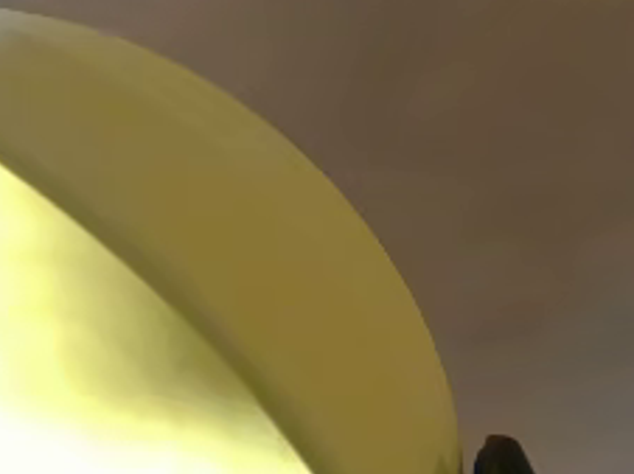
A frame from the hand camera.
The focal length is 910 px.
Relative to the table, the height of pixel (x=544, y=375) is 0.0 centimetres.
